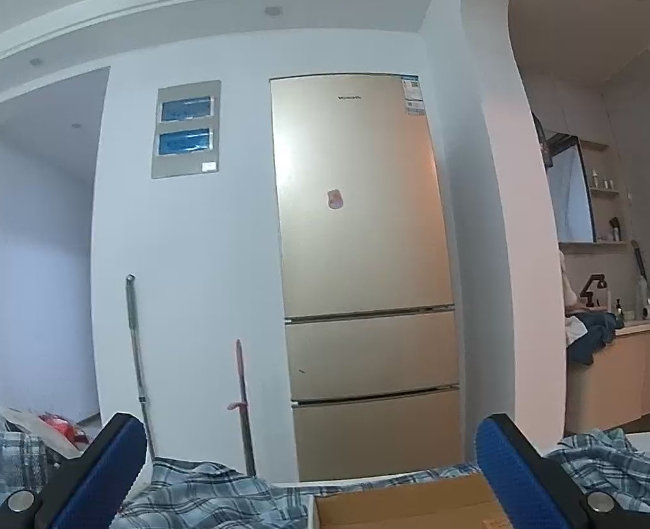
Does the spot at 511,348 sit beyond the 0.6 meters mark from the camera? Yes
Find the distance between the spot at 205,448 and the camera. Answer in metres. 1.55
What's the depth to the spot at 70,213, in metres? 3.14
Which is further into the scene, the spot at 85,151 or the spot at 180,442? spot at 85,151
For this image, determine the depth of the spot at 40,66. Answer in metres. 1.66
Quick one: depth of the spot at 134,114, in metres? 1.75
Please give distance of the spot at 70,213 from the spot at 180,442. Answer in metres. 2.69
